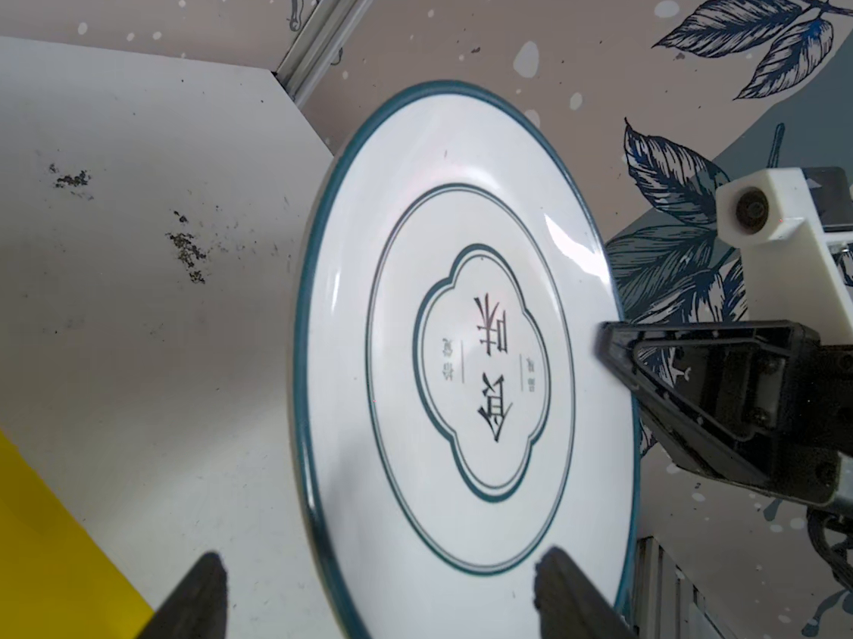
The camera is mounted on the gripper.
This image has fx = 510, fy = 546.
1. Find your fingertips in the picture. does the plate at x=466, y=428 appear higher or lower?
higher
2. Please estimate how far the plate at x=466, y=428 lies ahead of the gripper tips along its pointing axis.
58mm
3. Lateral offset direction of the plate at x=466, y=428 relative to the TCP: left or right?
right
